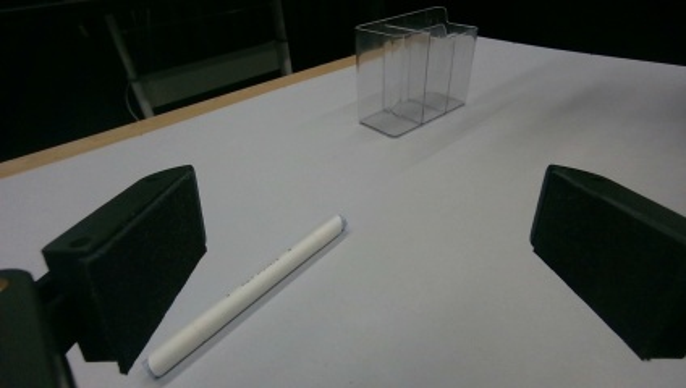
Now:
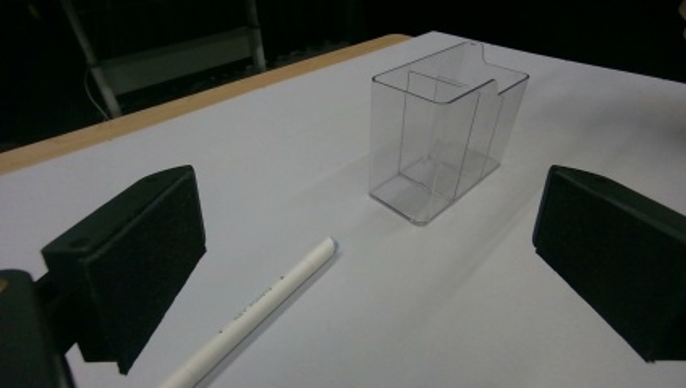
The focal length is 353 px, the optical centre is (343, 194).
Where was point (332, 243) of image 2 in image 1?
[340, 221]
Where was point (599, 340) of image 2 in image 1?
hidden
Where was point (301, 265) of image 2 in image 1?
[309, 239]
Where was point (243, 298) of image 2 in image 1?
[253, 269]
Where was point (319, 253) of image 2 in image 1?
[327, 228]
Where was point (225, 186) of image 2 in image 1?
[243, 173]
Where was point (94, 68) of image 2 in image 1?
[134, 83]
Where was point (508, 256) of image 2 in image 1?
[519, 235]
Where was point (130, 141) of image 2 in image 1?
[158, 135]
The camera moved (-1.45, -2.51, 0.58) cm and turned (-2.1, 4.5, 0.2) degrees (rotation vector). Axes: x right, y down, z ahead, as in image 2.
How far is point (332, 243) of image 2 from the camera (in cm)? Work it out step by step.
Same point in image 1: (340, 221)
Lens distortion: small
Corrected for the turn = (340, 221) rotated by (2.1, -4.5, -0.2) degrees = (312, 208)
Shift in y = 208 - 243 = -35 px
Pixels from centre = 208 - 194 = 14 px
Depth = (focal length * move down - pixels from centre * move ahead) / shift = (353 * (-2.51) - 14 * 0.58) / (-35) = (-886.03 - 8.12) / (-35) = -894.15 / (-35) = 25.5 cm
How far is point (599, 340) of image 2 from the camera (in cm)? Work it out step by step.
Same point in image 1: hidden, so can't triangulate
Depth ~ 20.1 cm
